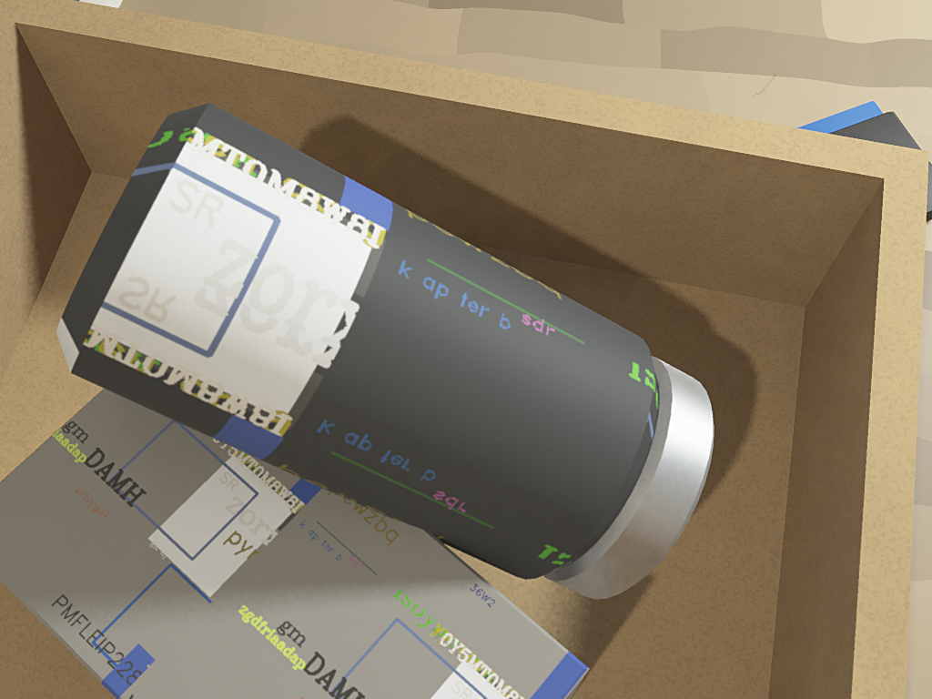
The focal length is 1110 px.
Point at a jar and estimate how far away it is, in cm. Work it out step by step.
Location: (386, 360)
Edges: (107, 221), (692, 513)
Apparent span = √((692 − 107)² + (513 − 221)²) = 654 px
Physical span ≈ 13.2 cm
Depth = focal length × physical span ÷ apparent span = 1110 × 13.2 ÷ 654 = 22.4 cm
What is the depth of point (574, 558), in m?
0.242
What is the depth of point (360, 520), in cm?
24.2
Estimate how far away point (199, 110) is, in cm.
21.9
